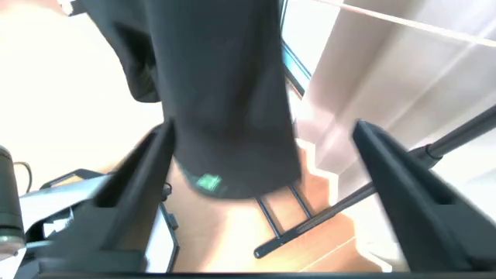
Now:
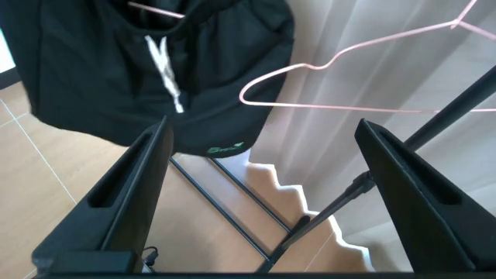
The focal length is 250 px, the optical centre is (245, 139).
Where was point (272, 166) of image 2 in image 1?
[313, 145]
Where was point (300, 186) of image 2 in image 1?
[336, 176]
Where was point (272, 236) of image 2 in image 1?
[291, 218]
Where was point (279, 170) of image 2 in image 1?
[318, 151]
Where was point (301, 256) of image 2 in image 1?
[315, 247]
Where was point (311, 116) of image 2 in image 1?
[372, 93]
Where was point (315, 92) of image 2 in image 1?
[384, 62]
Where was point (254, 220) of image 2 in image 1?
[276, 195]
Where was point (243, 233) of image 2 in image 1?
[261, 204]
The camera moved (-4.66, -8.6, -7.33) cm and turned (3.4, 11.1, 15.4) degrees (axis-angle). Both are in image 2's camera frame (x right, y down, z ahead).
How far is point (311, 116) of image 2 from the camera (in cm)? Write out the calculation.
In image 1: (372, 93)
Lens distortion: small
Without the rotation = (372, 93) rotated by (-3.4, -11.1, -15.4) degrees = (302, 87)
Shift in y = 87 - 116 = -29 px
Pixels from centre = 87 - 139 = -52 px
Depth = (focal length · move down - pixels from centre · move ahead) / shift = (250 · (-8.6) - (-52) · (-7.33)) / (-29) = (-2150 - 381.16) / (-29) = -2531.16 / (-29) = 87.3 cm
